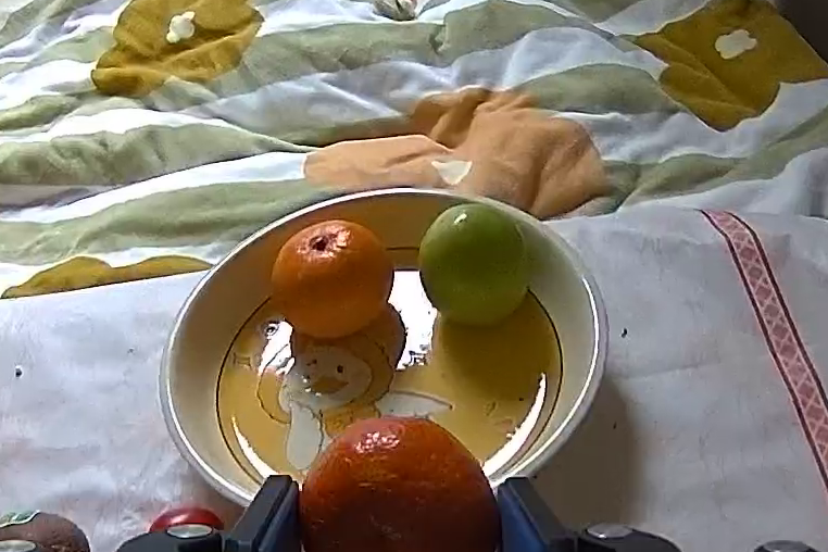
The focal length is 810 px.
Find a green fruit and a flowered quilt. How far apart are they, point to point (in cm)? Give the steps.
Green fruit: at (474, 262), depth ≈ 36.6 cm
Flowered quilt: at (164, 102), depth ≈ 94.6 cm
Gap in the image plane ≈ 38.8 cm
Depth gap = 94.6 - 36.6 = 58.0 cm
Straight-line distance = √(gap in the image plane² + depth gap²) = √(38.8² + 58.0²) = 69.8 cm
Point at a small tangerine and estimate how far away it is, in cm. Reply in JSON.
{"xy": [398, 512], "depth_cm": 12.9}
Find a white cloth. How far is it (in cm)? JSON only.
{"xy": [729, 385], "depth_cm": 35.2}
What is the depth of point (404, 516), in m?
0.129
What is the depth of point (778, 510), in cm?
30.3
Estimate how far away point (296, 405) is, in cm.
37.5
